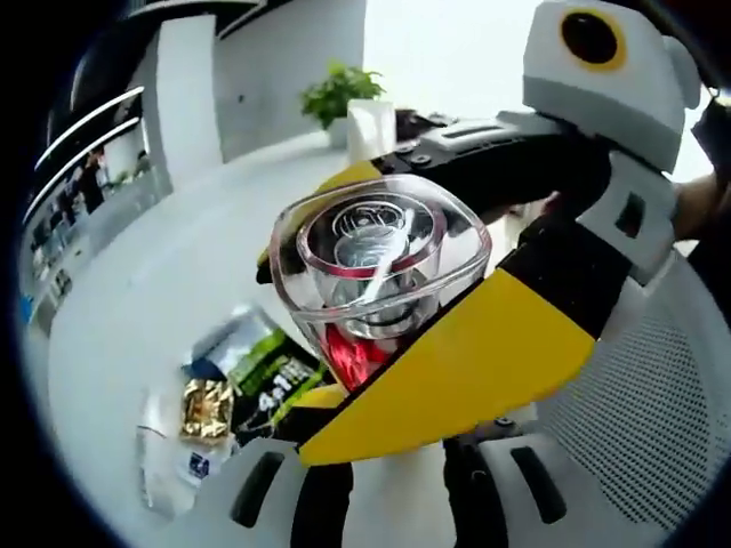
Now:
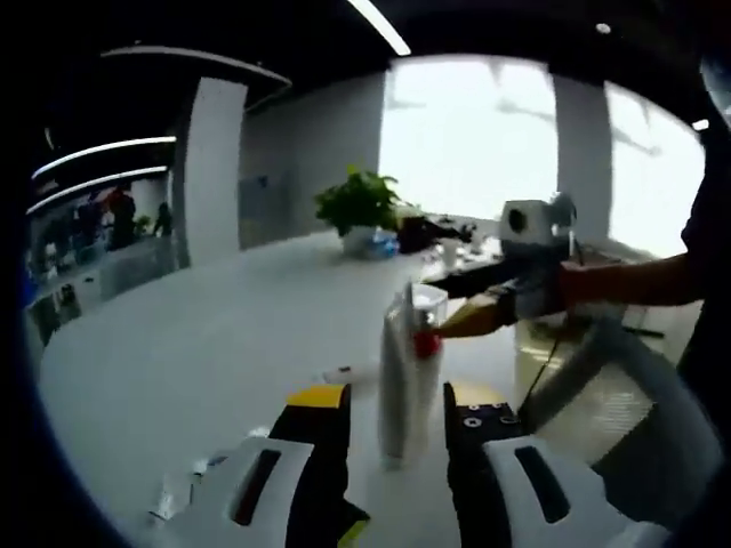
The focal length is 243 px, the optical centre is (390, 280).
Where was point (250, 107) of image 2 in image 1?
[221, 33]
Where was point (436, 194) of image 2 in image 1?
[426, 92]
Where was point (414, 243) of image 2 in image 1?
[401, 134]
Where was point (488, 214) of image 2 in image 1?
[480, 113]
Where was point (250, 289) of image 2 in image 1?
[235, 189]
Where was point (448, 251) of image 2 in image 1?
hidden
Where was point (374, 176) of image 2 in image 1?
[358, 72]
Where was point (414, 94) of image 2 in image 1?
out of view
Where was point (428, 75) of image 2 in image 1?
out of view
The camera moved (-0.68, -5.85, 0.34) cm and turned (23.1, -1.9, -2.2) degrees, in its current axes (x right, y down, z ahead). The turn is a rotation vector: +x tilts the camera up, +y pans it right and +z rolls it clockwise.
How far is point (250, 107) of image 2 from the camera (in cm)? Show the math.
Same point in image 1: (221, 33)
Lens distortion: too large to triangulate
Estimated depth ~ 235.4 cm
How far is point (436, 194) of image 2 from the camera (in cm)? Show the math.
Same point in image 1: (426, 92)
Lens distortion: too large to triangulate
Estimated depth ~ 209.1 cm
